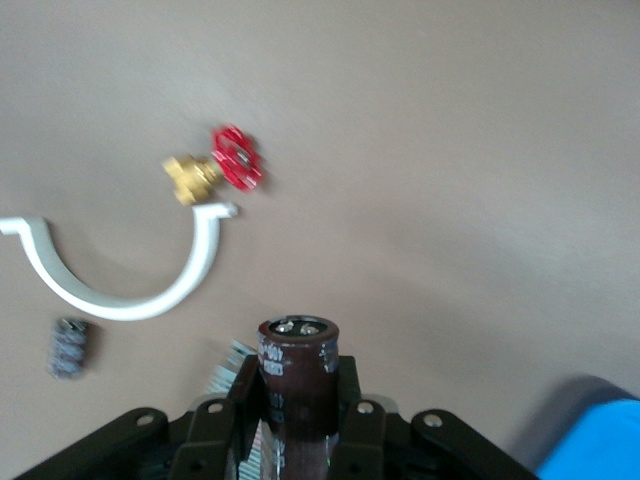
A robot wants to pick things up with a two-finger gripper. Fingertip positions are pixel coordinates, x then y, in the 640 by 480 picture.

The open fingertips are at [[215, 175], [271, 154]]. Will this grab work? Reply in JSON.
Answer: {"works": true}

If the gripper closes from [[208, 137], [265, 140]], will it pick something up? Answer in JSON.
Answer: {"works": true}

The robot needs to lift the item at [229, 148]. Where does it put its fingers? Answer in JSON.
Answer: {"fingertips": [[217, 169], [265, 149]]}

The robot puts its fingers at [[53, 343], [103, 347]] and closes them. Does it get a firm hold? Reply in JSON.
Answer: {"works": true}

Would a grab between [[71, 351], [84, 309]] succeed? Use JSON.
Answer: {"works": false, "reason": "finger_hits_object"}

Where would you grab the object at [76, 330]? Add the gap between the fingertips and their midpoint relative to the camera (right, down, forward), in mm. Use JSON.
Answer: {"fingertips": [[41, 350], [115, 344]], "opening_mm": 74, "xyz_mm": [-230, 97, 360]}

